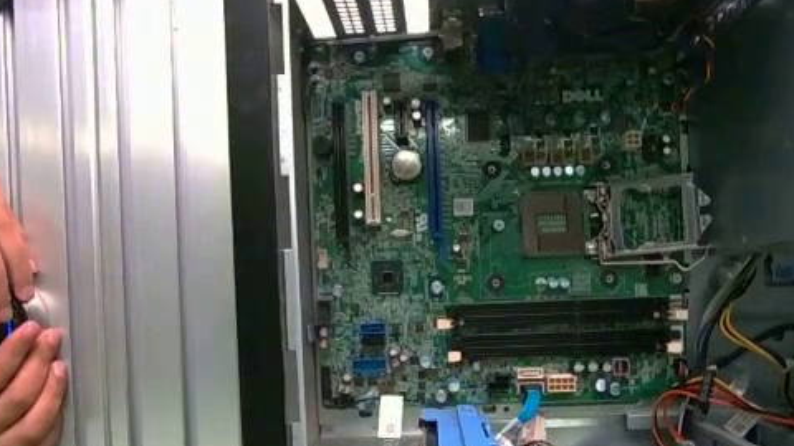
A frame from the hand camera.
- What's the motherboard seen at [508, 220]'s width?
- 248 mm
